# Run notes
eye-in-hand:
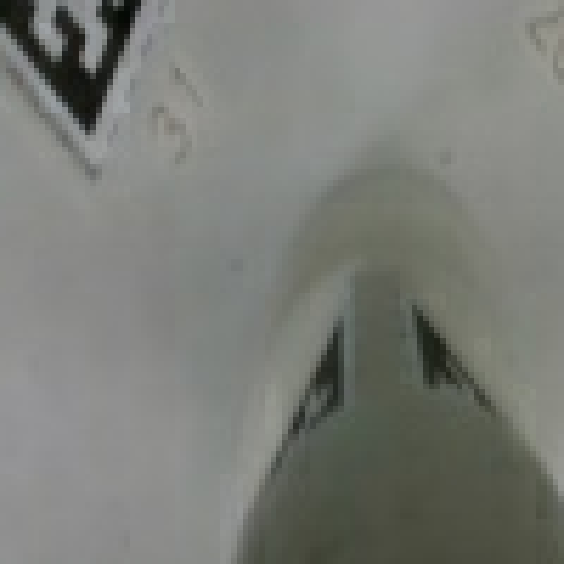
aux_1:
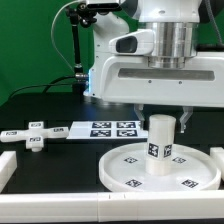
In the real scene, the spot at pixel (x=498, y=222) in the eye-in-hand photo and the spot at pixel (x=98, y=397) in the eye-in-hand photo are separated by 7 cm, point to point.
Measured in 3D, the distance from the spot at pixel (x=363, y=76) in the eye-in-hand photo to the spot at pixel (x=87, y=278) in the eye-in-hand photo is 5 cm.
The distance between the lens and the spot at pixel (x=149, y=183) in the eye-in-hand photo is 15 cm.
